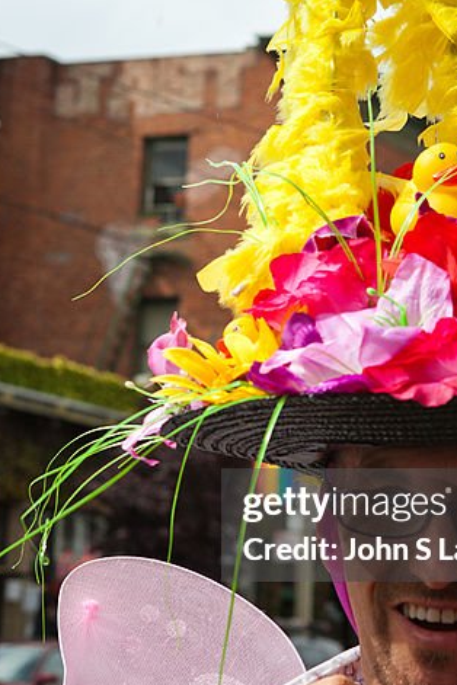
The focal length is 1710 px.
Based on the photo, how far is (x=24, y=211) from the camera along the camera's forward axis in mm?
34676

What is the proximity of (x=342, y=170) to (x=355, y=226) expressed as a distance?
16 centimetres

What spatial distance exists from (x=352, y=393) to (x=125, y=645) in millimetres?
638

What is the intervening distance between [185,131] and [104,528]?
540 inches

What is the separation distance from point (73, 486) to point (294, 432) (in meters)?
0.29

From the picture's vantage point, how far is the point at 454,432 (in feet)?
6.36

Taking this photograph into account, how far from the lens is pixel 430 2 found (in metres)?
2.31

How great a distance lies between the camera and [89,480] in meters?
2.03

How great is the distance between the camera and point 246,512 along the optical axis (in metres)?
2.03

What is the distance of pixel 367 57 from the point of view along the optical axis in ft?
7.58

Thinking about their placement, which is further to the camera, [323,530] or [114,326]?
[114,326]

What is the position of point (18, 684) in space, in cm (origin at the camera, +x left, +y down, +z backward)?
(224, 365, -1853)

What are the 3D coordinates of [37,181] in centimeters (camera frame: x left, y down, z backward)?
(383, -324, -3435)

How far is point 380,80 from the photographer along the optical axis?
2327mm

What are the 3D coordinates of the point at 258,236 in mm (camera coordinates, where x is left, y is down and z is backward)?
(-39, -138, -2218)

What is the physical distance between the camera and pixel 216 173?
8.16 ft

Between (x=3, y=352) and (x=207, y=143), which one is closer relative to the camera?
(x=3, y=352)

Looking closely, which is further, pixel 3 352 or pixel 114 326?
pixel 114 326

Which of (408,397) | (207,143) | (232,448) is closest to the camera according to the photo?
(408,397)

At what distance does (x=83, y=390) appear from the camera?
28417 mm

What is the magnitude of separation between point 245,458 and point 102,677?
1.13 ft

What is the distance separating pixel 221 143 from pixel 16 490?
853 cm

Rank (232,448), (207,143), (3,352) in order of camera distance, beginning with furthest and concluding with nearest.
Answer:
(207,143)
(3,352)
(232,448)
